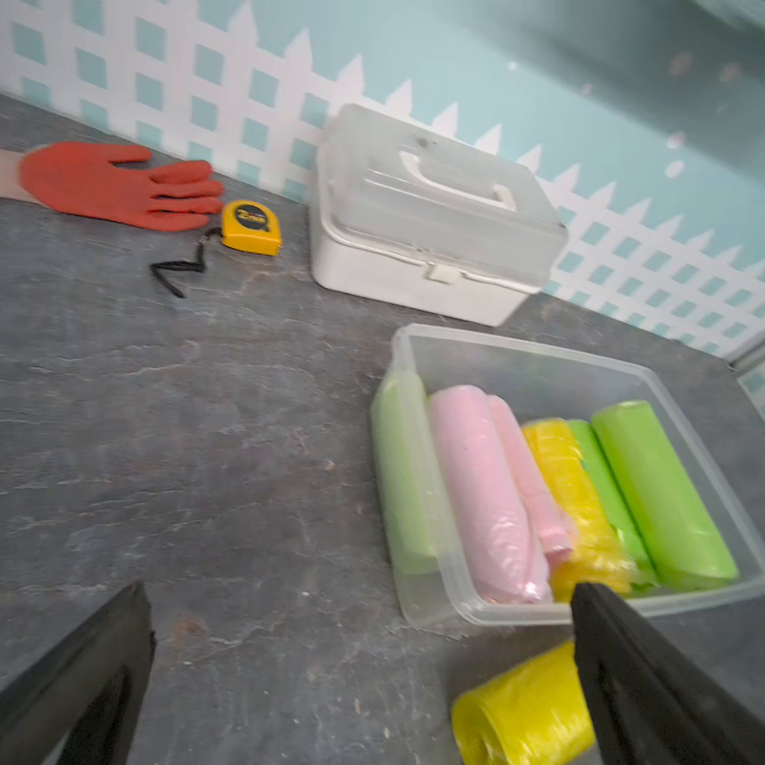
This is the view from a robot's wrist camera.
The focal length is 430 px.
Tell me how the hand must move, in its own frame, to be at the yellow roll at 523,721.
right 9.4 centimetres, then down 18.6 centimetres, then forward 6.9 centimetres

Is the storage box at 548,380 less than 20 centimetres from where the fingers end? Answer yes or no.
no

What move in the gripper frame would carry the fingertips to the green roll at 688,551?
right 25.2 centimetres, then down 17.3 centimetres, then forward 16.9 centimetres

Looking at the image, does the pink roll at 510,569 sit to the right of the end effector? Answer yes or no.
yes

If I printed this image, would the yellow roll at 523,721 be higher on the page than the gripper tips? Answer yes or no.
no

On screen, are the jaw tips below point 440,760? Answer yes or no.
no

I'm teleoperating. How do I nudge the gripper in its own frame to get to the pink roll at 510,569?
right 8.8 centimetres, then down 11.7 centimetres, then forward 10.8 centimetres

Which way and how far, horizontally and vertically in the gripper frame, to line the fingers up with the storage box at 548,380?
right 18.6 centimetres, then down 10.7 centimetres

